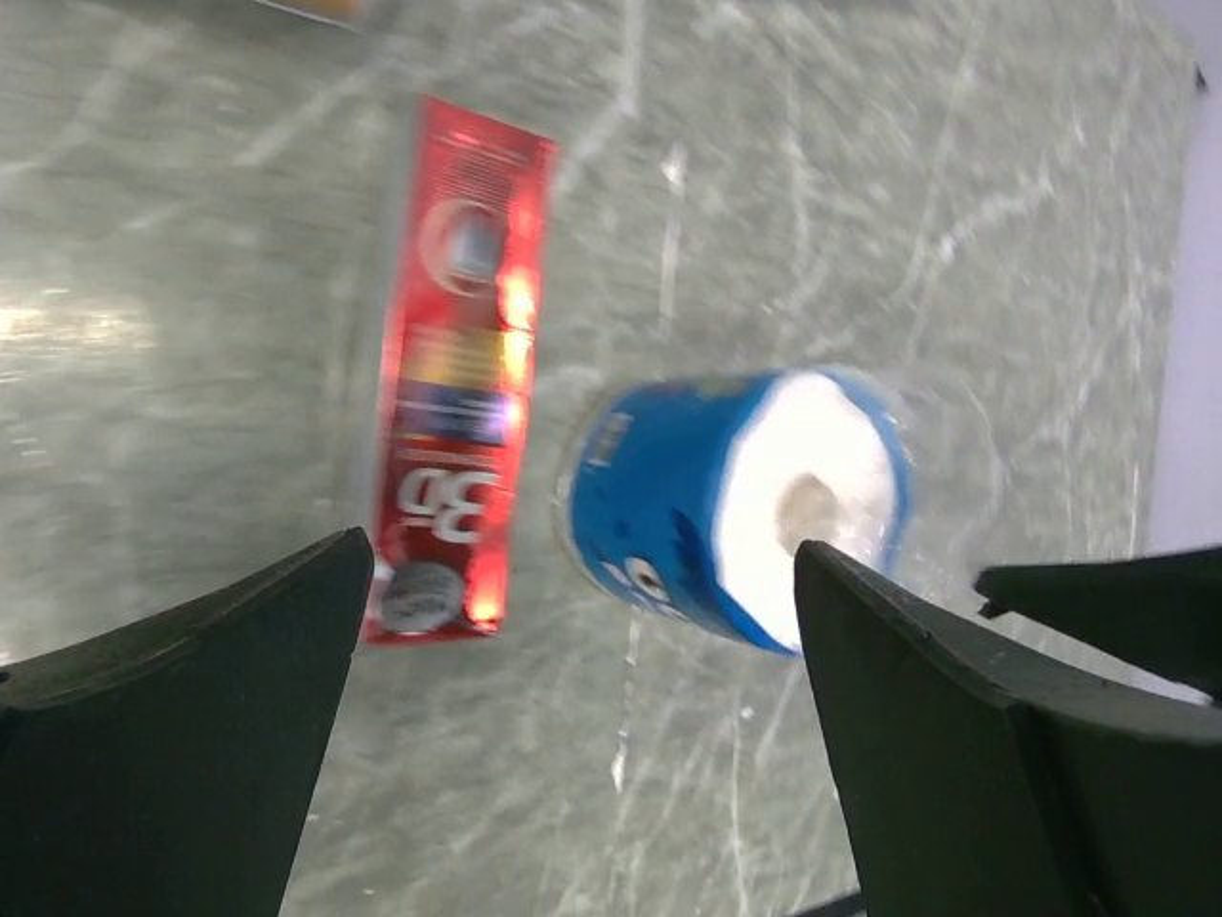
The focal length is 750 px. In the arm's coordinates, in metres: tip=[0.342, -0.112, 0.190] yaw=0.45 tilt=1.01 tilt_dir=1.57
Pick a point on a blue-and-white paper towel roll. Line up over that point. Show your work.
Blue-and-white paper towel roll: at (697, 482)
Going straight down, the gripper lands at: (373, 507)
Gap right in the picture ≈ 0.097 m
Gap up in the picture ≈ 0.010 m
Picture right, in the arm's axes = (cos(yaw), sin(yaw)) = (cos(0.45), sin(0.45)) = (0.900, 0.435)
Picture up, in the arm's axes = (-sin(yaw), cos(yaw)) = (-0.435, 0.900)
Move = gap right * picture right + gap up * picture up = 0.097 * (0.900, 0.435) + 0.010 * (-0.435, 0.900) = (0.083, 0.051) m
Goal = tip + move = (0.342, -0.112) + (0.083, 0.051) = (0.425, -0.061) m
Distance to move = sqrt(0.083^2 + 0.051^2) = 0.097 m
Already lined up (within 0.02 m)? 0.097 >= 0.02, so no
